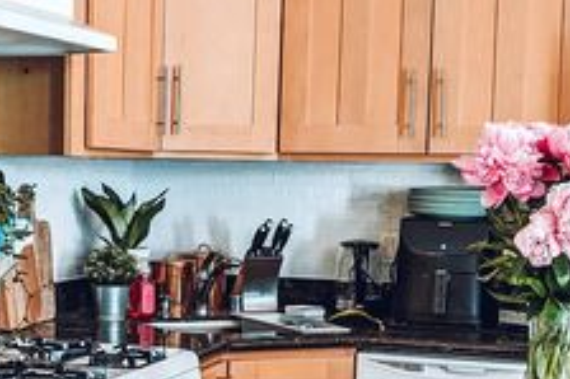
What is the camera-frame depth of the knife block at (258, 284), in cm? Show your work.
Opposite edges: (258, 256), (258, 312)
Actual span parallel to the image plane ~ 18.6 cm
Span in pixels = 312 - 256 = 56 px
Focal length ~ 1230 px
Distance = focal length * actual span / span in pixels = 1230 * 18.6 / 56 = 408.5 cm
